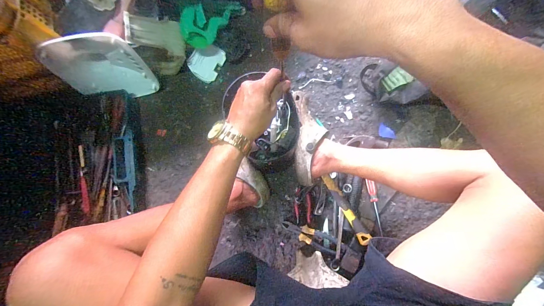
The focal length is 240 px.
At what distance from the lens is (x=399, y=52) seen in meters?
0.164

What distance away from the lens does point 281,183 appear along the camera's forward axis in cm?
73.7

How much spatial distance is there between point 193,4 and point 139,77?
267mm

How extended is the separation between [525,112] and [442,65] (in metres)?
0.058

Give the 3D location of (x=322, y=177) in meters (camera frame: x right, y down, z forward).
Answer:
(0.149, 0.073, 0.702)

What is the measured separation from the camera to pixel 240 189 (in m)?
0.637

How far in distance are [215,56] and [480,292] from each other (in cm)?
82.3

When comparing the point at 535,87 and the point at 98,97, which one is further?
the point at 98,97

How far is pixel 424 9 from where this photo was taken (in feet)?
0.507

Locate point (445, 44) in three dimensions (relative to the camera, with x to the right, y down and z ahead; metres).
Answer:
(0.109, -0.068, 0.151)

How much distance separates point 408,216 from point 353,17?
2.286ft

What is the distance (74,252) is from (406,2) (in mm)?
443

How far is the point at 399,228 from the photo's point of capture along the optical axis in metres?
0.697

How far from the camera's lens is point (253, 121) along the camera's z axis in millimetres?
363

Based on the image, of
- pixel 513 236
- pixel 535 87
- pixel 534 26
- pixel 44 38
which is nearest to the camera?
pixel 535 87

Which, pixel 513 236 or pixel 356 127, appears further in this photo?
pixel 356 127

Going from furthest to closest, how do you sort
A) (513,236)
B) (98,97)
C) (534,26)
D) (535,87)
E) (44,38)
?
(98,97)
(44,38)
(534,26)
(513,236)
(535,87)

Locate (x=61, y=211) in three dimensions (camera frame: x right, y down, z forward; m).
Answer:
(-0.600, 0.166, 0.680)

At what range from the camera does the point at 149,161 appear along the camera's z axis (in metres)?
0.752

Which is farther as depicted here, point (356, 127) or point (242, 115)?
point (356, 127)

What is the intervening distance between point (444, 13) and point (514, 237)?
1.291 ft

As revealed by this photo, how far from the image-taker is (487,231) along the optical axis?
1.275ft

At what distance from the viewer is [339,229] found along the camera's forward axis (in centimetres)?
69.1
